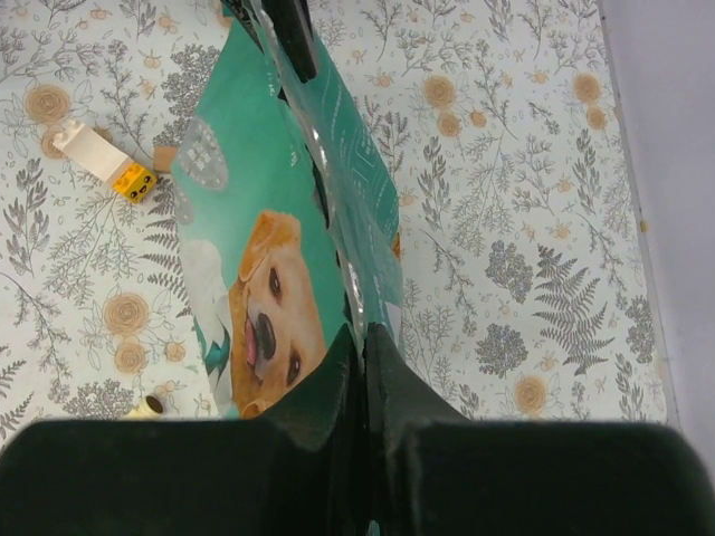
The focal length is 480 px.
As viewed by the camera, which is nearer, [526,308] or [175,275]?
[175,275]

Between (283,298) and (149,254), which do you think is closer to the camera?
(283,298)

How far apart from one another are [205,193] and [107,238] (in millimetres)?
249

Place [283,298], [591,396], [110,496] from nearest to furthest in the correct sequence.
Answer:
1. [110,496]
2. [283,298]
3. [591,396]

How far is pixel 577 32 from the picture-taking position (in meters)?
0.615

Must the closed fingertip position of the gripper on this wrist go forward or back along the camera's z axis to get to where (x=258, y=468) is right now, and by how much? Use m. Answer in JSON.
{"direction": "back", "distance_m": 0.118}

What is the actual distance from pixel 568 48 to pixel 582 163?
0.152m

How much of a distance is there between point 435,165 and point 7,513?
543 millimetres

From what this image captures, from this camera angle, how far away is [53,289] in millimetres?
446

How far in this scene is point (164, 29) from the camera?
0.502 meters

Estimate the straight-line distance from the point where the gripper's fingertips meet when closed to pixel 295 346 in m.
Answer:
0.061

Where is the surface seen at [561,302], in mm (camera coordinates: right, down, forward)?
(238, 40, 556)

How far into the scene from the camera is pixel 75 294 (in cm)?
45.0

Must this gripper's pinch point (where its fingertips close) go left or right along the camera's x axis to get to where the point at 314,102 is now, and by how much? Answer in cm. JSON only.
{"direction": "left", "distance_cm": 1.9}

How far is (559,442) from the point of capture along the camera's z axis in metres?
0.032

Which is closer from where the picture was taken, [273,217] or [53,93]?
[273,217]

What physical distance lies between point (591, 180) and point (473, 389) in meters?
0.298

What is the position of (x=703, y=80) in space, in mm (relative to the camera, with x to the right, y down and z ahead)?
(378, -204, 516)

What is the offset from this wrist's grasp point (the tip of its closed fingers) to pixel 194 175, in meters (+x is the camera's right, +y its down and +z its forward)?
(-0.092, -0.071, 0.120)

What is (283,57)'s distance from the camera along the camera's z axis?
0.170 m

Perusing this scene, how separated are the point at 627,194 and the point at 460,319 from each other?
0.279 m

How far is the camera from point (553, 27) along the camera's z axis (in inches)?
23.93

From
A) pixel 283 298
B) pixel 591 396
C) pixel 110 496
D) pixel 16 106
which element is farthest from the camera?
pixel 591 396

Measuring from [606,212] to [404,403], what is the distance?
0.592m

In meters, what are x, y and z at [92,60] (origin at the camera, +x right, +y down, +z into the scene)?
(-0.263, -0.205, 0.482)

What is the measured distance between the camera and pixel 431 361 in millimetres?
514

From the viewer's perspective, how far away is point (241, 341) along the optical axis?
0.252 metres
